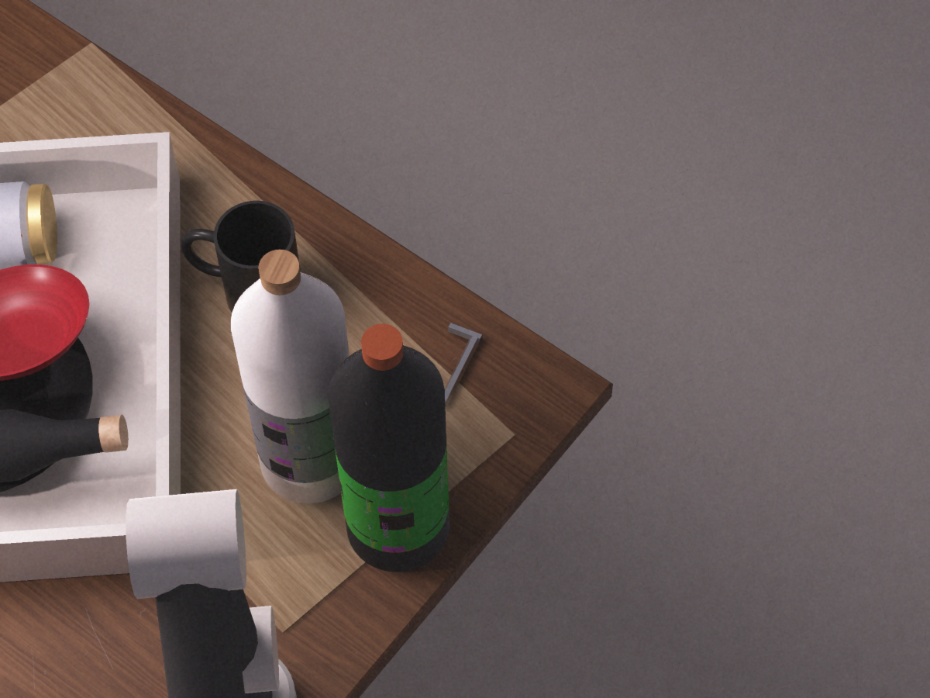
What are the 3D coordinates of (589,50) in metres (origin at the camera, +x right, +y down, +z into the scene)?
(0.187, -0.447, 3.053)

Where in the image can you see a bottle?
(291, 375)

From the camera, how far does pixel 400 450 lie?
4.986ft

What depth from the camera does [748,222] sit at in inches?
114.07

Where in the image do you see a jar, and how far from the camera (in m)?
[26, 225], 1.805 m

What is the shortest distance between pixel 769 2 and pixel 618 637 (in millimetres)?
1063

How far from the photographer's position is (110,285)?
1.853 meters

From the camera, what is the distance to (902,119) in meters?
2.985

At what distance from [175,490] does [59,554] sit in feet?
0.365

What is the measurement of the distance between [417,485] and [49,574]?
0.345 m

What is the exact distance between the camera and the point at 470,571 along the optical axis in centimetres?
263.2

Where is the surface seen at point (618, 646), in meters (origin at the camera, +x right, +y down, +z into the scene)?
(0.195, 0.377, 2.579)

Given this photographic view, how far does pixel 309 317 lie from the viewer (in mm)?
1527

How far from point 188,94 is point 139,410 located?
1311 mm

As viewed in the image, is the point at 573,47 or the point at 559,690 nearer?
the point at 559,690

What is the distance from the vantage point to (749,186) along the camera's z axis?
2.928 m

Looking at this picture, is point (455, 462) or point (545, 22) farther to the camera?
point (545, 22)

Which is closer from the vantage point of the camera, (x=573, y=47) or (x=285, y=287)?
(x=285, y=287)

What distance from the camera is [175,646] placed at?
1295 mm
